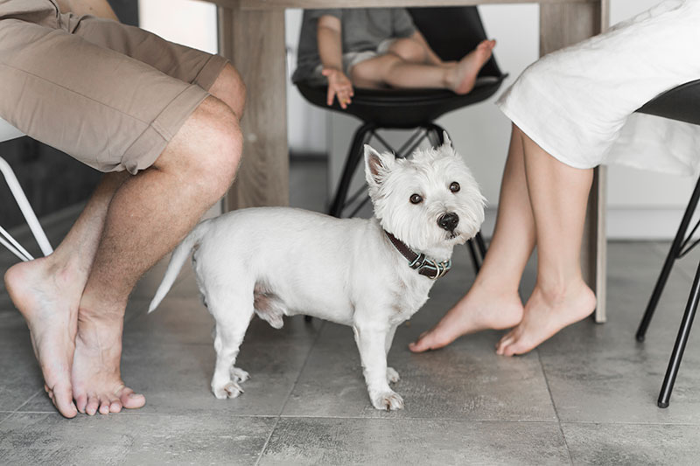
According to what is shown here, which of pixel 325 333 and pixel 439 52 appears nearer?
pixel 325 333

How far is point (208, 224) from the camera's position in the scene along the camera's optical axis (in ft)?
4.85

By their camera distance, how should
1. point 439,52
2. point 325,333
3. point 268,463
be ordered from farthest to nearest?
1. point 439,52
2. point 325,333
3. point 268,463

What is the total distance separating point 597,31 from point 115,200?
1.32 m

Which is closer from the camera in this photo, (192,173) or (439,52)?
(192,173)

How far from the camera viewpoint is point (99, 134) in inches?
46.8

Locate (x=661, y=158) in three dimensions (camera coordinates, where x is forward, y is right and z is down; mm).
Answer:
(1733, 682, -163)

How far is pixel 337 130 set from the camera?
329 centimetres

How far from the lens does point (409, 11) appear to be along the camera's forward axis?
2.30 m

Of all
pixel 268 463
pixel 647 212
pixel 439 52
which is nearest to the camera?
pixel 268 463

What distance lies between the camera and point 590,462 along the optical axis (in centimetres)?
117

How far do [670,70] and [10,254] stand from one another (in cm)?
215

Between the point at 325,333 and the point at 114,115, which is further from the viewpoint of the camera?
the point at 325,333

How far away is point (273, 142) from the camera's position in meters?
2.20

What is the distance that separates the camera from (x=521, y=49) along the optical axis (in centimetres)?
289

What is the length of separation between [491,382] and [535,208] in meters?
0.36

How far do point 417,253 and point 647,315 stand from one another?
0.68m

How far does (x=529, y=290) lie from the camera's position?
2250mm

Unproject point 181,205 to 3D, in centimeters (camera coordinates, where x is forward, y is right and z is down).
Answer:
(127, -27, -4)

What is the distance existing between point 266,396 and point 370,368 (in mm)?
210

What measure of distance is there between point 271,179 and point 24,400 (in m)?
0.98

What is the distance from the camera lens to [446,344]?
1.72 m

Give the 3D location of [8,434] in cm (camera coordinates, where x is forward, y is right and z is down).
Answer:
(129, -56, 33)
